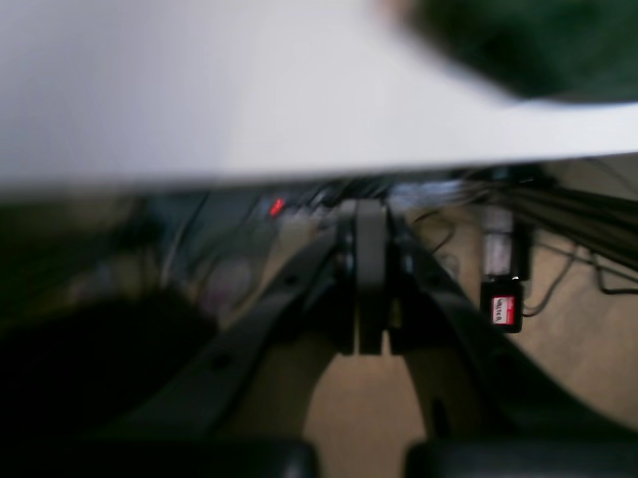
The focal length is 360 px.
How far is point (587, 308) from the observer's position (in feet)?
3.009

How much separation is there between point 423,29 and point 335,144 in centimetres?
6.3

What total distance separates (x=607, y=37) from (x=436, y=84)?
77 mm

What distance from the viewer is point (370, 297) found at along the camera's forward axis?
9.9 cm

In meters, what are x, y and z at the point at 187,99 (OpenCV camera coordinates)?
(-0.060, -0.066, 0.179)

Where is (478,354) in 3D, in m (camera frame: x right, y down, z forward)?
(0.029, 0.021, 0.061)

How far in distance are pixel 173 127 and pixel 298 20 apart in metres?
0.077

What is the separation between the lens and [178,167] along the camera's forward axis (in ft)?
0.617

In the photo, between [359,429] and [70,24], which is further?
[359,429]

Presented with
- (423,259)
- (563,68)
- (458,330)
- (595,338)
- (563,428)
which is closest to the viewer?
(563,428)

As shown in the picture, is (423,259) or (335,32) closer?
(423,259)

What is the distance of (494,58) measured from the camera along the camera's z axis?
15.3 cm

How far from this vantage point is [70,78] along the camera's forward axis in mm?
185

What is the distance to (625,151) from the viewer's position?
154 millimetres

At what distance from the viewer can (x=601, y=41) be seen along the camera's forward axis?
0.471 feet

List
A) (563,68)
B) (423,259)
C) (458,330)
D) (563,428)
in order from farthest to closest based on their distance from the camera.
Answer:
1. (563,68)
2. (423,259)
3. (458,330)
4. (563,428)

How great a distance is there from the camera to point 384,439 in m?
1.119

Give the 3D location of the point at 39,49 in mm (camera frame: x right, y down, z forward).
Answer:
(-128, -88, 184)

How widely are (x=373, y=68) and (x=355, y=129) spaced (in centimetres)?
2.8

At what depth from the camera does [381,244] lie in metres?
0.101

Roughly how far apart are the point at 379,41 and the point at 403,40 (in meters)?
0.011

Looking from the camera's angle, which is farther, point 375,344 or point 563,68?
point 563,68

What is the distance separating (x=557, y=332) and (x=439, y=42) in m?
1.069
